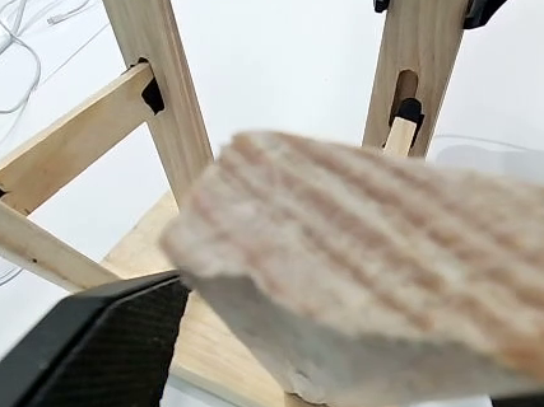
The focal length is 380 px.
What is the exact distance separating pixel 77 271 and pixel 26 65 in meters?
0.518

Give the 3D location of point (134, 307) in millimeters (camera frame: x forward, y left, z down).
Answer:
(74, 26, 20)

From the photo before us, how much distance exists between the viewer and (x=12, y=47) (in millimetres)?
634

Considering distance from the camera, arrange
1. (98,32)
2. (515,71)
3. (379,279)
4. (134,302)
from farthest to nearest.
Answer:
(98,32), (515,71), (134,302), (379,279)

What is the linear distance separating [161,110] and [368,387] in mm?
193

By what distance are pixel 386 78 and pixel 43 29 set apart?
63.0 centimetres

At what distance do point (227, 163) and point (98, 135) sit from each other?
0.438 ft

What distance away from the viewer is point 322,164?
67 mm

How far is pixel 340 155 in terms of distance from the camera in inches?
2.64

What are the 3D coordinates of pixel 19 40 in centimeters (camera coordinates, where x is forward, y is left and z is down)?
(64.0, 35.6, -22.9)

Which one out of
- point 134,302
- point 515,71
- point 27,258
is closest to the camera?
point 134,302

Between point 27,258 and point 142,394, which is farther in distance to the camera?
point 27,258

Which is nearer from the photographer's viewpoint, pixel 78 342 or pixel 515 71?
pixel 78 342

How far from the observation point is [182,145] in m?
0.238

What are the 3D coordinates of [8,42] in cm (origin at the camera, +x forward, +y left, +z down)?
(64.6, 37.6, -22.7)

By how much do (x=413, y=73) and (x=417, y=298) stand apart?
0.176 metres

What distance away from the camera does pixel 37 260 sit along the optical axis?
167 mm

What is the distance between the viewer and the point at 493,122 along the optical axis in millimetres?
398

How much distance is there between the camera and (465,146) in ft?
1.243

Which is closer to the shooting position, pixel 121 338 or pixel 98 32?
pixel 121 338

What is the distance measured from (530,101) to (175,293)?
0.466m

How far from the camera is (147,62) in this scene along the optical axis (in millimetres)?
217

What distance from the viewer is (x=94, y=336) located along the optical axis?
2.52 inches
